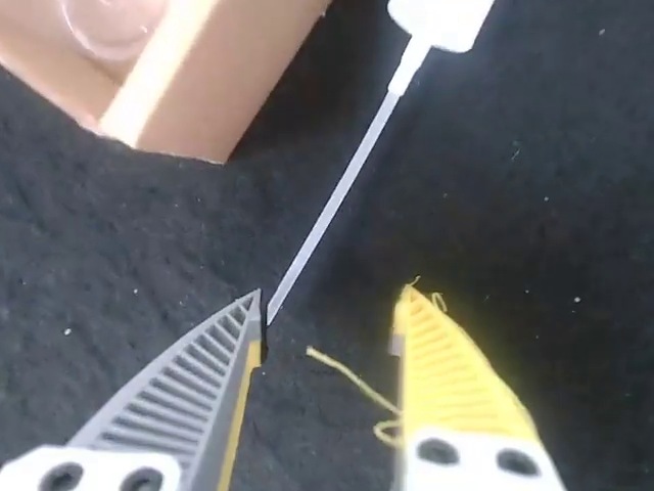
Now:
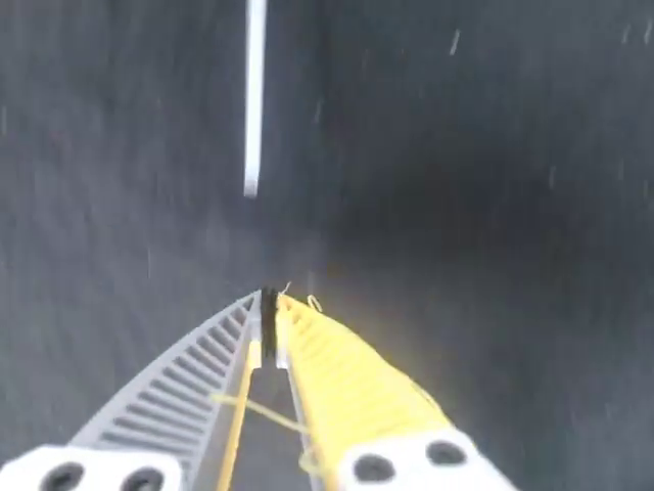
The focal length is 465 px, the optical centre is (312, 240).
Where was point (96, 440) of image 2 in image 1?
on the gripper
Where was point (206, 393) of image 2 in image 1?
moved
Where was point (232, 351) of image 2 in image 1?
on the gripper
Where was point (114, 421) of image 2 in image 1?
on the gripper
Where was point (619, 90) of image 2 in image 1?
out of view
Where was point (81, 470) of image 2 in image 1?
on the gripper
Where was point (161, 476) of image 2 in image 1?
on the gripper
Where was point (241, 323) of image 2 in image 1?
on the gripper
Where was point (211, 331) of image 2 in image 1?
on the gripper
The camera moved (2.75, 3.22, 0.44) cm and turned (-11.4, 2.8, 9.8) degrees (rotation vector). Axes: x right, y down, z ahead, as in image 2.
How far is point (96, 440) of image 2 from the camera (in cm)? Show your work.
In image 1: it moves with the camera, so can't triangulate
Depth ≈ 7.9 cm
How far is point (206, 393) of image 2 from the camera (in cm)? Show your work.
In image 1: it moved, so can't triangulate
Depth ≈ 9.2 cm
